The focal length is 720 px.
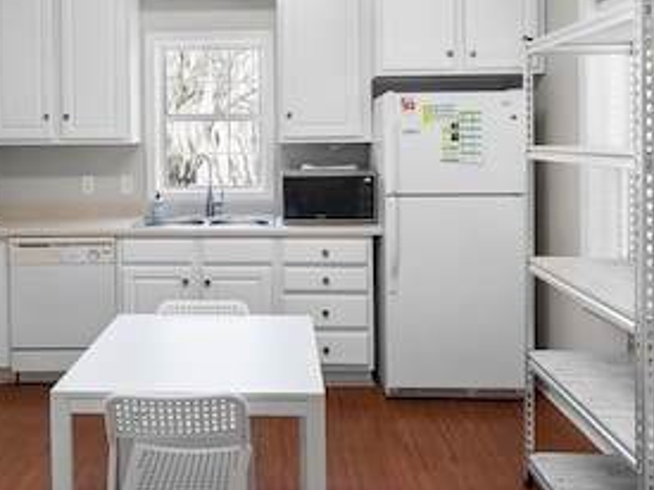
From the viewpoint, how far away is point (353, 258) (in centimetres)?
414

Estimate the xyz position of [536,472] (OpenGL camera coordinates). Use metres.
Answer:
(0.80, -0.87, -3.05)

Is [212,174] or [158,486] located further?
[212,174]

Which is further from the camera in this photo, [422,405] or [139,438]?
[422,405]

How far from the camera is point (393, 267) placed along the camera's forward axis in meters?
4.02

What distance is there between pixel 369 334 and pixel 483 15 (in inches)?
75.3

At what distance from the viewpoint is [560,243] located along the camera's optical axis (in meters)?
3.94

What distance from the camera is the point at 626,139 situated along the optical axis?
11.1 ft

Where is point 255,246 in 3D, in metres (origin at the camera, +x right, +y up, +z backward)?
(-0.42, 0.00, -4.09)

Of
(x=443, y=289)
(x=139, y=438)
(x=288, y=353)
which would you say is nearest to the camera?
(x=139, y=438)

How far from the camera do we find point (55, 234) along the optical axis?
4.01 meters

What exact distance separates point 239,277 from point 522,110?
5.91 ft

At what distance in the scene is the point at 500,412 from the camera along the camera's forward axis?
13.1 ft

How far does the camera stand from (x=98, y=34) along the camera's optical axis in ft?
13.7

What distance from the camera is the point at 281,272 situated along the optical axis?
4119 mm

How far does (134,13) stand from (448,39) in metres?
1.93

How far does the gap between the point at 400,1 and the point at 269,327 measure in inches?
88.9

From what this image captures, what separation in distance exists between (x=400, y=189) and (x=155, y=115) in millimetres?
1756

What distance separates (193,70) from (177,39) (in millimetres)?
229

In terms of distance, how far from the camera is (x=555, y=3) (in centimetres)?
392

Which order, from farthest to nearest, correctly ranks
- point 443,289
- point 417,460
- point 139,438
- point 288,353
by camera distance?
point 443,289 > point 417,460 > point 288,353 > point 139,438

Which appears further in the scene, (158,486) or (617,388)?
(617,388)

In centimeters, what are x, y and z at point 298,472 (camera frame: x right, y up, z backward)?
(-14, -96, -322)
